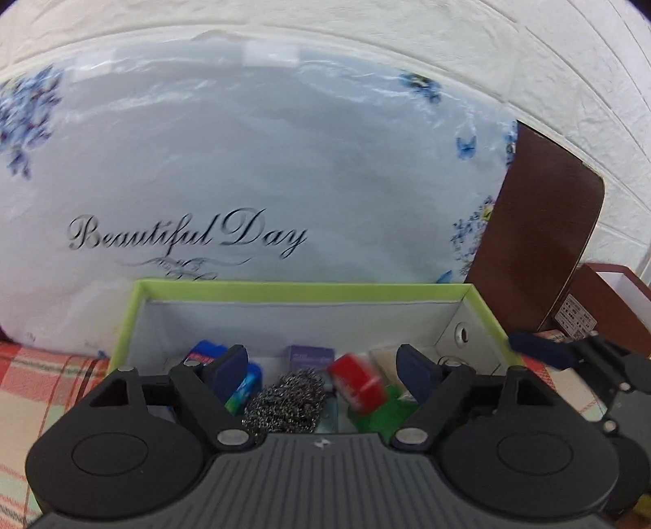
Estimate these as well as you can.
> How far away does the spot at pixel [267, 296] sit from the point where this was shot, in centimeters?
22.0 centimeters.
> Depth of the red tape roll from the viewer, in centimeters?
21.8 centimeters.
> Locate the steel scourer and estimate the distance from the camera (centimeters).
[285, 401], 17.9 centimeters
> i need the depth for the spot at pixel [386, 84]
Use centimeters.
15.2 centimeters.
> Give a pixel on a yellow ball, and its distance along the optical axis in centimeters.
No yellow ball in view.
